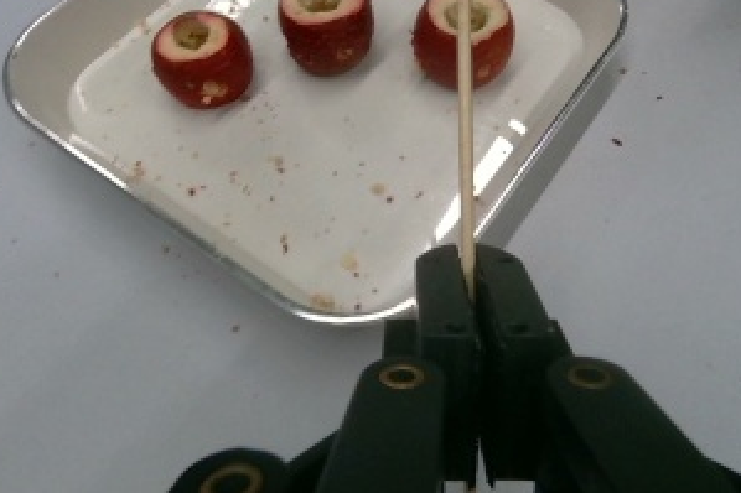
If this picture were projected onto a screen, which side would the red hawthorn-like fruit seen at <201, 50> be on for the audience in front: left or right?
left

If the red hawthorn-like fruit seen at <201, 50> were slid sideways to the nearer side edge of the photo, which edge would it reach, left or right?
left

